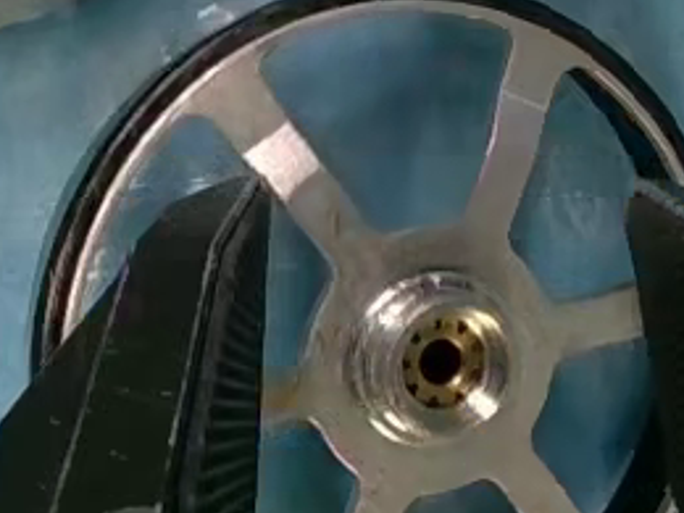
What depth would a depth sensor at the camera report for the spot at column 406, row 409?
Roughly 0.12 meters from the viewpoint.
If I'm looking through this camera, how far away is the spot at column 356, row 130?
I'd say 0.14 meters.
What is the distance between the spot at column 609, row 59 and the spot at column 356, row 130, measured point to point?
Roughly 0.03 meters.
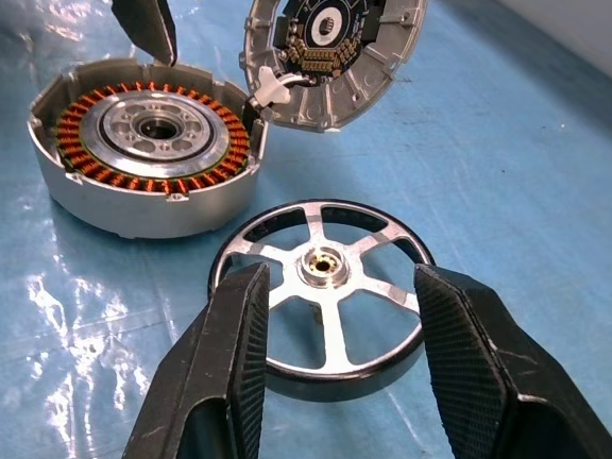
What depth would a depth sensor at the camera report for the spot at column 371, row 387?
Roughly 0.14 meters from the viewpoint.
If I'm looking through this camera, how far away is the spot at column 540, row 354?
I'd say 0.07 meters.
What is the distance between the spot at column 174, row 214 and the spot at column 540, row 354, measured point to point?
Roughly 0.13 meters.
